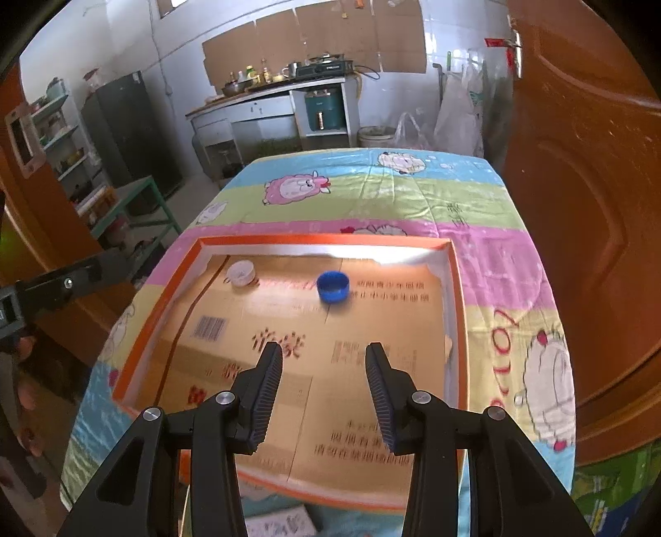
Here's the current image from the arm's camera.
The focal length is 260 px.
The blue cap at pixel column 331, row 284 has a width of 3 centimetres.
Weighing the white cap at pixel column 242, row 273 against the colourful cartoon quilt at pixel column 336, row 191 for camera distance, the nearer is the white cap.
